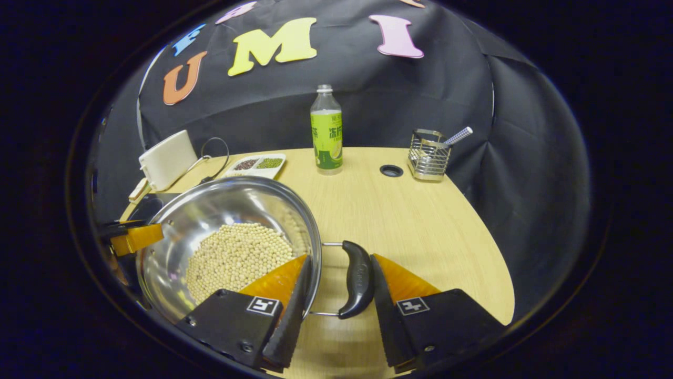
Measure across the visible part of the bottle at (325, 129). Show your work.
Actual span ≈ 5.9 cm
Opposite edges: (311, 130), (341, 129)
Apparent span = √((341 − 311)² + (130 − 129)²) = 30 px
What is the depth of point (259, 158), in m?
0.434
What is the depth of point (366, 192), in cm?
31.7
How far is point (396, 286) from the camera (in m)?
0.089
